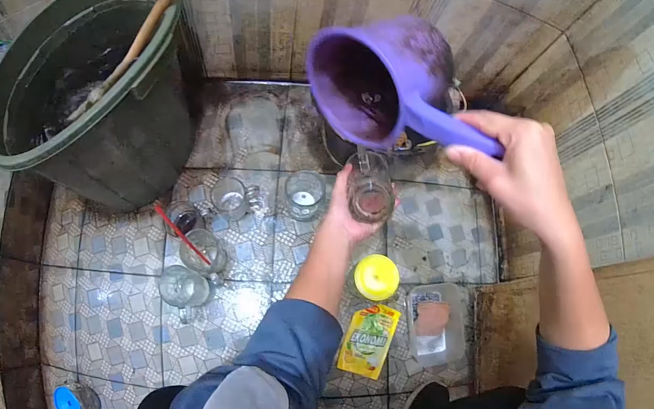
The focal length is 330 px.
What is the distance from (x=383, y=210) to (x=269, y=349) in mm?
269

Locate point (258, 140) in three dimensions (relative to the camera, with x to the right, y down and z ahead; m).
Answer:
(-0.166, -0.156, 0.780)

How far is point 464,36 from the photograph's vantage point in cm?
61.2

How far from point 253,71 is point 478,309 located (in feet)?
2.585

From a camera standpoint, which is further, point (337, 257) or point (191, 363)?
point (191, 363)

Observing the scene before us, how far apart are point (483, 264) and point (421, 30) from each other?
25.03 inches

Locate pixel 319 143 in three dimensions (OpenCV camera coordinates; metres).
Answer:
(-0.019, -0.149, 0.810)

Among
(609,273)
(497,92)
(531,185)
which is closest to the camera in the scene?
(531,185)

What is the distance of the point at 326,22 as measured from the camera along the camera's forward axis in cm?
62.2

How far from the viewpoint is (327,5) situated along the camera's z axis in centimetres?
58.1

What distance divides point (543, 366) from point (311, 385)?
0.249 meters

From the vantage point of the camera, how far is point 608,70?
1.372 ft

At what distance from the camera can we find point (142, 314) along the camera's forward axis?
62.7 centimetres

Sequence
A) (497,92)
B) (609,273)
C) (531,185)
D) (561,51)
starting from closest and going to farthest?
(531,185)
(609,273)
(561,51)
(497,92)

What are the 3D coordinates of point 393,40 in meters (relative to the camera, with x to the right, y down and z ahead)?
(0.059, -0.160, 0.288)

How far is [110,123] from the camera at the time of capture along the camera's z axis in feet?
1.357

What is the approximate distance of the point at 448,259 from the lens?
753mm

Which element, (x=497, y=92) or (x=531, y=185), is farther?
(x=497, y=92)

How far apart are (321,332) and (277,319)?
0.183ft

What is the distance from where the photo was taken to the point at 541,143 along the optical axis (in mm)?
200

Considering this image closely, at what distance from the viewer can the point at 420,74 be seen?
0.970 ft

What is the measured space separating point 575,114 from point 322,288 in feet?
1.914
